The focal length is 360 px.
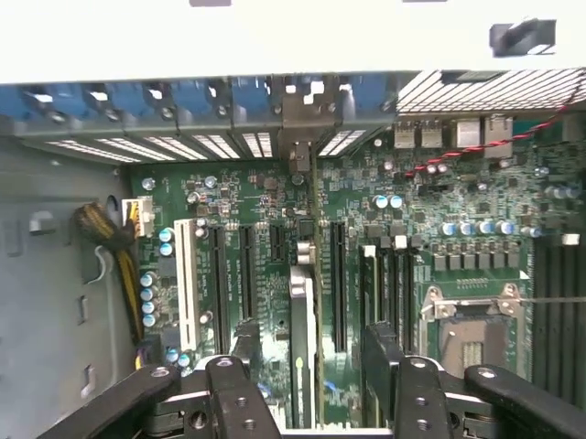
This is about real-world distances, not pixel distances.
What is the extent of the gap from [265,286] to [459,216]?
142 mm

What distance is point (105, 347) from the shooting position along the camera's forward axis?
21.0 centimetres

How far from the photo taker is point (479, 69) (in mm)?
96

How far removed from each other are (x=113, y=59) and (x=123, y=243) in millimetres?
116

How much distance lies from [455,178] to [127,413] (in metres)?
0.24

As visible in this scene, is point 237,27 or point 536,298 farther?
point 536,298

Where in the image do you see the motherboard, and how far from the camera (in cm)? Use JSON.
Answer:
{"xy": [459, 197], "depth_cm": 24.8}

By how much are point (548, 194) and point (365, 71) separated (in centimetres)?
22.4

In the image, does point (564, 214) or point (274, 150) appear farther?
point (564, 214)

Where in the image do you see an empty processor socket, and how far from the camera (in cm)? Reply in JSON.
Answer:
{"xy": [475, 328], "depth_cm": 25.2}

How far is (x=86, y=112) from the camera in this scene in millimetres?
125

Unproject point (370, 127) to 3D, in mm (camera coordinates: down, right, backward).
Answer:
(-39, 31, -144)

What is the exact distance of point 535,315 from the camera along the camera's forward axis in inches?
10.02

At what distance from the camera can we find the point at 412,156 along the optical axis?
0.801 feet

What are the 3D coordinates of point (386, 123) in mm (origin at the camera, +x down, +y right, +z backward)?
(-39, 36, -138)

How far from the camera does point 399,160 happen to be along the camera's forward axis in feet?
0.80

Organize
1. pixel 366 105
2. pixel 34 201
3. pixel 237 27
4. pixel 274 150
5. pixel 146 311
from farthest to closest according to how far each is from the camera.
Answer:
1. pixel 146 311
2. pixel 274 150
3. pixel 34 201
4. pixel 366 105
5. pixel 237 27

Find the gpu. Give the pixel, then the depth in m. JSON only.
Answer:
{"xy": [303, 312], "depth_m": 0.176}

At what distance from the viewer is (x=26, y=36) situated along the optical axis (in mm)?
90

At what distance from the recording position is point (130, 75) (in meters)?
0.09
